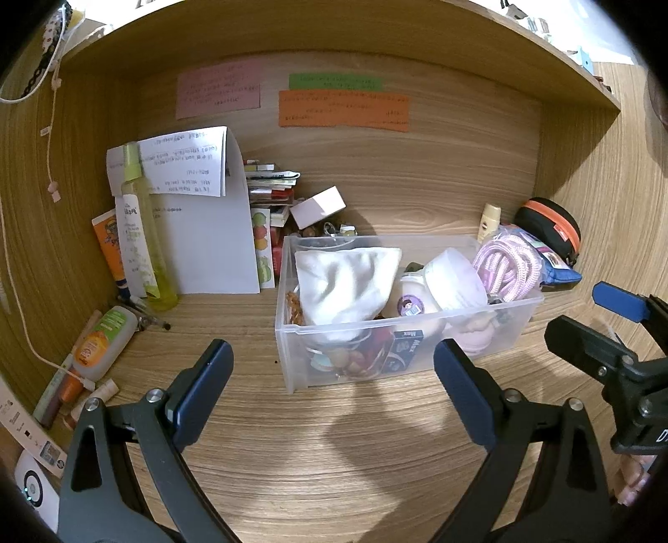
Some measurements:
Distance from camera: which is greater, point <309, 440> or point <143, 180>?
point <143, 180>
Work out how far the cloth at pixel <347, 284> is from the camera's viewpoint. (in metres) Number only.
0.201
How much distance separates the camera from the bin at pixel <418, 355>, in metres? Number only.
0.203
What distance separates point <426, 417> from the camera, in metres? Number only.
0.176
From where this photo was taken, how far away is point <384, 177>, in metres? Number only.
0.399
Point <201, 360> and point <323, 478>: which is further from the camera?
point <323, 478>
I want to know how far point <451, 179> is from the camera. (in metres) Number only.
0.407
